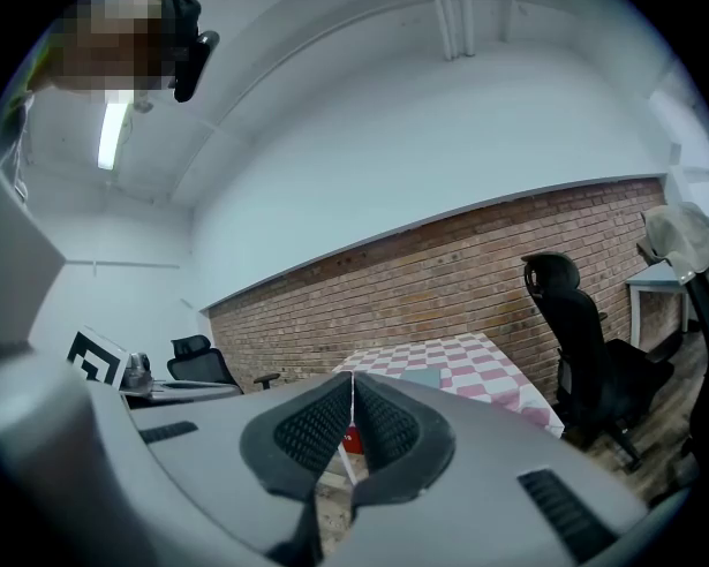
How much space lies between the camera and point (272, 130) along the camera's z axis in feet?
4.623

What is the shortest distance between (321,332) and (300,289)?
379 millimetres

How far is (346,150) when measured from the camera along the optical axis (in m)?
1.052

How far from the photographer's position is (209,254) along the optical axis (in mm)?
1847

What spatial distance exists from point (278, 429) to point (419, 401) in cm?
6.0

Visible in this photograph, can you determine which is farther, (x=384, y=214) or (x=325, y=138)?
(x=325, y=138)

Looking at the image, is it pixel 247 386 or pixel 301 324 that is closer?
pixel 301 324

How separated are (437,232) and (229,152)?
2609 mm

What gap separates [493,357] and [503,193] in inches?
31.83

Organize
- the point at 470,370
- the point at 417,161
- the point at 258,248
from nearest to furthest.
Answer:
the point at 470,370 < the point at 417,161 < the point at 258,248

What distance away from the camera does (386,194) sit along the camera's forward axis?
3.102 feet

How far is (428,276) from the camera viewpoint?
3.213 feet

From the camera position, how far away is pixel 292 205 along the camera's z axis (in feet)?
4.061

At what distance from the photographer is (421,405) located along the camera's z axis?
2.54 inches

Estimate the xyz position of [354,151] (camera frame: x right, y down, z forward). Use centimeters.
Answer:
(0.2, -90.2, 102.9)

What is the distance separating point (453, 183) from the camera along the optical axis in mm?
796

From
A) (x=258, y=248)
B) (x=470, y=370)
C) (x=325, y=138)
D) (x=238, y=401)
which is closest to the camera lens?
(x=238, y=401)

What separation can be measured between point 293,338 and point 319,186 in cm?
121.9

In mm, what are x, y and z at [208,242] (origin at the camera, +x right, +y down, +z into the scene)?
(-1939, -550, 1878)

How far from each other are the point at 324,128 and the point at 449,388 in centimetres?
180.8

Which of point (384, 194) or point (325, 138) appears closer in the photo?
point (384, 194)

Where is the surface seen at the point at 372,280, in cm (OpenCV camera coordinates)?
(11.9, -1.9, 111.9)

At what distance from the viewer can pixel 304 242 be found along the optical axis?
1.179 m
